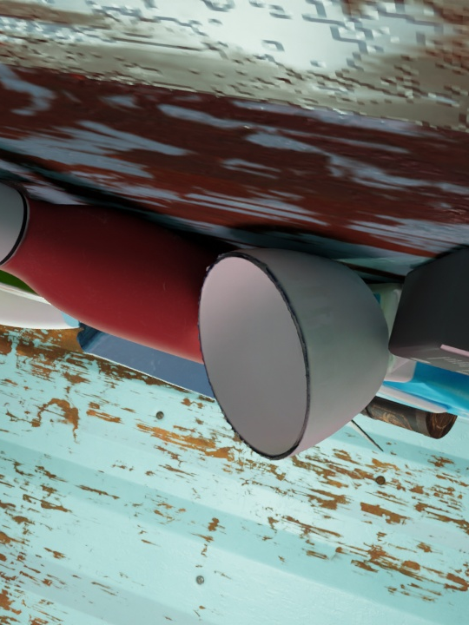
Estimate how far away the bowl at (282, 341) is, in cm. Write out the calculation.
Edge pixels: (280, 249), (280, 459)
Real size ≈ 11.6 cm
Apparent size = 459 - 249 = 210 px
Focal length ≈ 800 px
Distance = focal length * real size / apparent size = 800 * 11.6 / 210 = 44.2 cm
